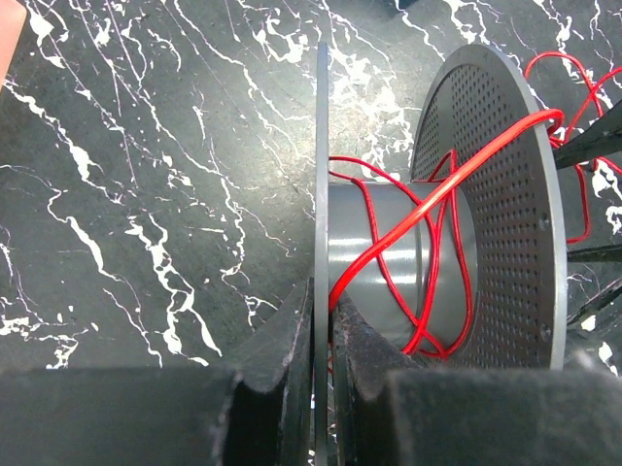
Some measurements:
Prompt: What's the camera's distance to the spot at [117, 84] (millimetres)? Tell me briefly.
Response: The spot at [117, 84] appears at a camera distance of 341 mm.

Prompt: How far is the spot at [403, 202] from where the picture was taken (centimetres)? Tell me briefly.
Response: The spot at [403, 202] appears at a camera distance of 17.1 cm.

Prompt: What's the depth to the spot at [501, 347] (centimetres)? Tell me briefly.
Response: Seen from the camera, the spot at [501, 347] lies at a depth of 14.1 cm.

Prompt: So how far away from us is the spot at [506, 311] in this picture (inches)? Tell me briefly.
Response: In camera coordinates, the spot at [506, 311] has a depth of 5.4 in.

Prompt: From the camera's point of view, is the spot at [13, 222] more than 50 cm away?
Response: no

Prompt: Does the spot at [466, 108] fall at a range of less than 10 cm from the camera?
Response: no

